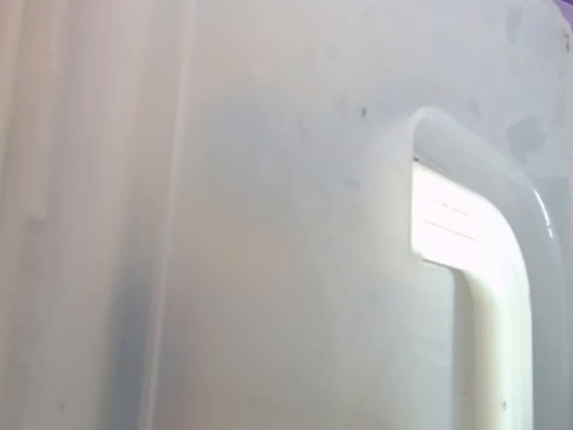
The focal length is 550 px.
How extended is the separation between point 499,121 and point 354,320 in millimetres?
62

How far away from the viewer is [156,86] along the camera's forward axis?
0.080 metres

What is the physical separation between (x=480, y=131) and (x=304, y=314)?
0.209 feet

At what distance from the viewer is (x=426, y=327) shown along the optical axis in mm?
131

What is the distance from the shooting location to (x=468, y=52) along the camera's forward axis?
131 millimetres

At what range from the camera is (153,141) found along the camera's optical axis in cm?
7.9

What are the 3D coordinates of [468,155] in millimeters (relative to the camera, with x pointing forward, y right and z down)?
(129, 39, -12)

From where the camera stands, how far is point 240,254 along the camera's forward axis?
88mm

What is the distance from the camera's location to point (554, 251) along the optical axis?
6.18 inches

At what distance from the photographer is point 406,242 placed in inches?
4.58

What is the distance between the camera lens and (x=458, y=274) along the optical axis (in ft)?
0.452

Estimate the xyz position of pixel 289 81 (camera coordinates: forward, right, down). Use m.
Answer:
(0.097, 0.000, -0.022)

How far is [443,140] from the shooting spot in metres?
0.124

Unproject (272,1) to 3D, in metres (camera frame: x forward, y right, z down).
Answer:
(0.096, -0.003, -0.034)
